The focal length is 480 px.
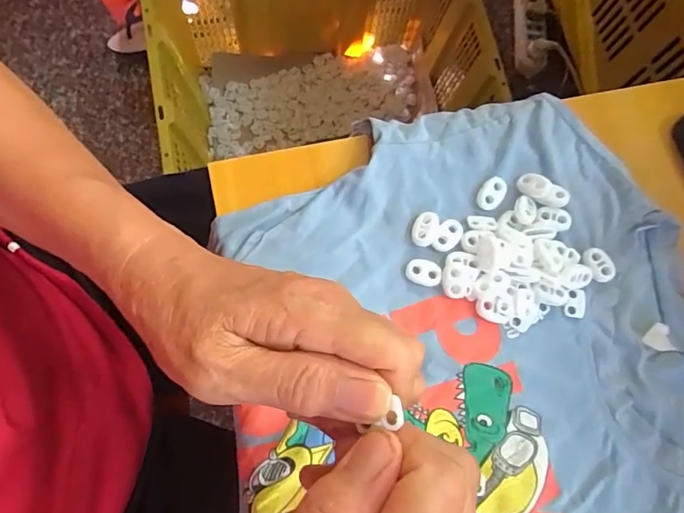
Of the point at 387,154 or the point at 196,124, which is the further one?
the point at 196,124

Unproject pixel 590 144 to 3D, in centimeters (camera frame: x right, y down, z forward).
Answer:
(16.5, -7.4, 31.8)

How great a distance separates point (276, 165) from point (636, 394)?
0.869 ft

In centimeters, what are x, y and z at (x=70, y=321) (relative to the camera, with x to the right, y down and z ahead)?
(-18.6, 4.5, 32.9)

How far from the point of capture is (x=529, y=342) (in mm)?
294

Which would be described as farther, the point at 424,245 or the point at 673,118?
the point at 673,118

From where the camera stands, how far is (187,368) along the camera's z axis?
0.562 feet

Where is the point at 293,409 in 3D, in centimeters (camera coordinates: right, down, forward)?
(-1.7, 5.4, 16.9)

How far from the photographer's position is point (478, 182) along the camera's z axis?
1.028 ft

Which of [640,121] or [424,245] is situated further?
[640,121]

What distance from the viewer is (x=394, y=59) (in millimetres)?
902

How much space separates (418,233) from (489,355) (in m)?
0.086

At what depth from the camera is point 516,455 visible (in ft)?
0.912

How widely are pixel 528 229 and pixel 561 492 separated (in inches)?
6.08

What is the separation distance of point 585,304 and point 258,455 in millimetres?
218

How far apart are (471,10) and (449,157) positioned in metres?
0.530

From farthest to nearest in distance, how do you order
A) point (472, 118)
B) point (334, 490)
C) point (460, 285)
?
point (472, 118) → point (460, 285) → point (334, 490)

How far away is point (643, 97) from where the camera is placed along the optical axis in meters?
0.335

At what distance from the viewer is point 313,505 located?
15.1 cm

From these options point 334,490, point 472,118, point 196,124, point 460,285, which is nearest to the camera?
point 334,490

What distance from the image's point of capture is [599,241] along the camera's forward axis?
1.026ft

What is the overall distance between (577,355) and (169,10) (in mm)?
743

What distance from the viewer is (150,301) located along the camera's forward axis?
188 mm
